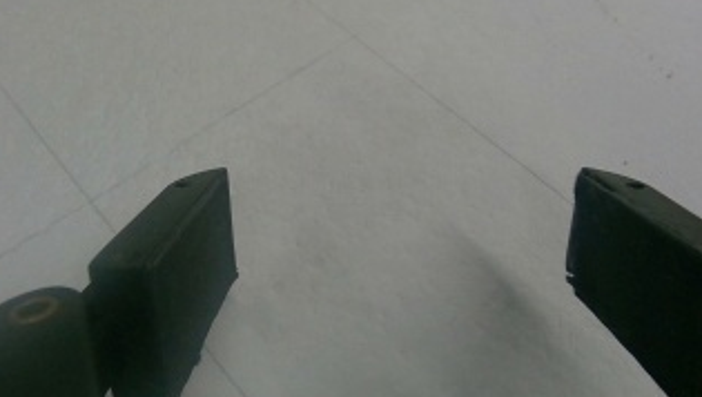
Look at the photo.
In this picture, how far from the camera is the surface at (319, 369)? 11.4 centimeters
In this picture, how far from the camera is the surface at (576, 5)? 18.7 centimeters
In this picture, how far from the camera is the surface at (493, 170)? 14.5 centimeters
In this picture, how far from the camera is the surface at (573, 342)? 12.2 centimeters
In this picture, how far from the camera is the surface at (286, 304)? 12.0 centimeters
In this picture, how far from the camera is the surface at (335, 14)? 17.1 centimeters
